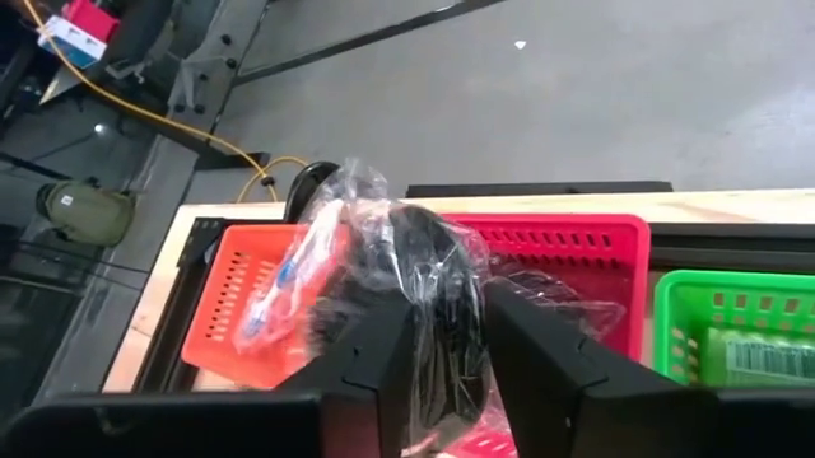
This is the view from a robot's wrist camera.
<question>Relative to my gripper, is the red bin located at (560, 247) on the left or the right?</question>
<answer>right</answer>
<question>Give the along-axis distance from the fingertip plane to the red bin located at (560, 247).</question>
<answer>0.10 m</answer>
